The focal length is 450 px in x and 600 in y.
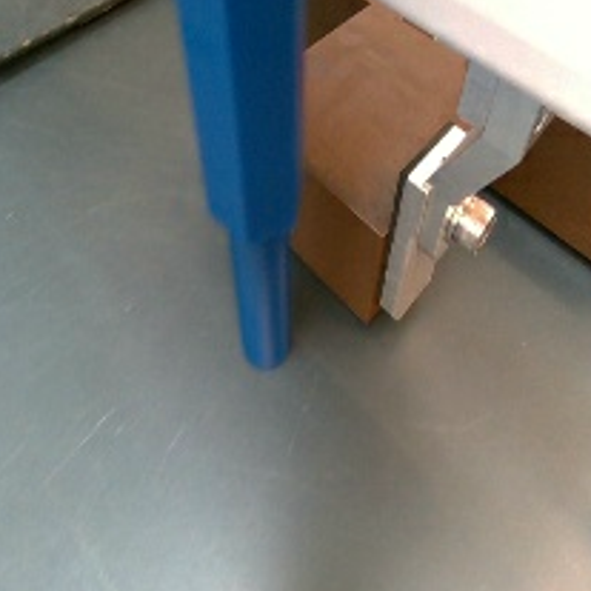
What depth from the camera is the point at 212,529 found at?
11.2 centimetres

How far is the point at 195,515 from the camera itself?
4.48 inches

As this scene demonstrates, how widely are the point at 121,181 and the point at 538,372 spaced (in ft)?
0.503

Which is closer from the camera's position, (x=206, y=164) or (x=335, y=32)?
(x=206, y=164)

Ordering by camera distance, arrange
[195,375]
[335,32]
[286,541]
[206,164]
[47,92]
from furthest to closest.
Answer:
1. [47,92]
2. [335,32]
3. [195,375]
4. [286,541]
5. [206,164]

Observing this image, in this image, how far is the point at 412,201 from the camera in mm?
113

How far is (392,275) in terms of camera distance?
0.419 feet

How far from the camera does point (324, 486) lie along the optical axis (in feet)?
0.385

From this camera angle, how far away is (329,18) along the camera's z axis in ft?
0.666

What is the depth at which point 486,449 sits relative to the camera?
123 millimetres

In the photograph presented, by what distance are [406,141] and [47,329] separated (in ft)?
0.398

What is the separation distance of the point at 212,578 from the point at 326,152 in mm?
95

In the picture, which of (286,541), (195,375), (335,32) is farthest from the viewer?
(335,32)

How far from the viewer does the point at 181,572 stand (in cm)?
10.7

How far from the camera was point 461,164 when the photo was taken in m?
0.102

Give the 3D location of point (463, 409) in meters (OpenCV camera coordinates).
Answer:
(0.048, 0.025, 0.128)

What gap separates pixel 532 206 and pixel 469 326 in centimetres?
4.8

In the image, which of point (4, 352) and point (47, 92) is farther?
point (47, 92)

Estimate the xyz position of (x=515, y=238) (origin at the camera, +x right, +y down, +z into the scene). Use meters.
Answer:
(0.079, -0.015, 0.160)

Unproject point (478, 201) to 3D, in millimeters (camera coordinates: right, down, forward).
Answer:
(45, -18, 111)

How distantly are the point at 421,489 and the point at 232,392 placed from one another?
56mm

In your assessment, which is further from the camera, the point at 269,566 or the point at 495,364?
the point at 495,364
